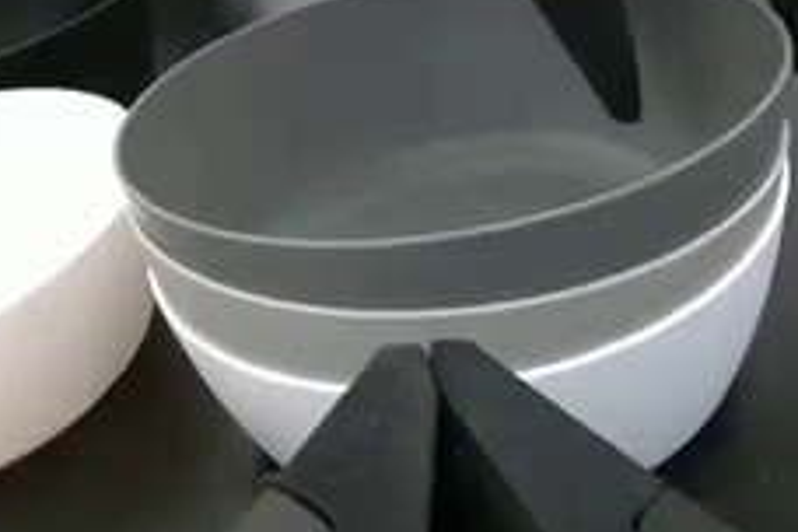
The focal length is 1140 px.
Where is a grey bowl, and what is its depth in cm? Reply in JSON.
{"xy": [383, 159], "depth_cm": 33.5}
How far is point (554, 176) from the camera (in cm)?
32.1
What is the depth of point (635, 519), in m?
0.069
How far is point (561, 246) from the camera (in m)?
0.203
